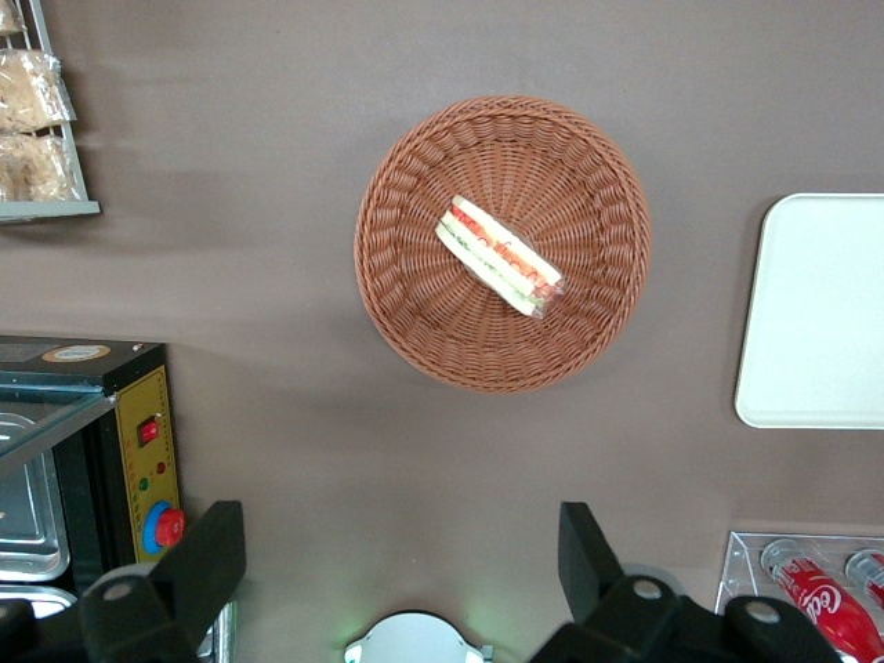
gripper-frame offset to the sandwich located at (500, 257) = Right by 3 inches, up by 3 inches and forward by 14 inches.
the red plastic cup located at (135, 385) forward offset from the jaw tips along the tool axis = Not in frame.
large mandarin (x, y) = Not visible.
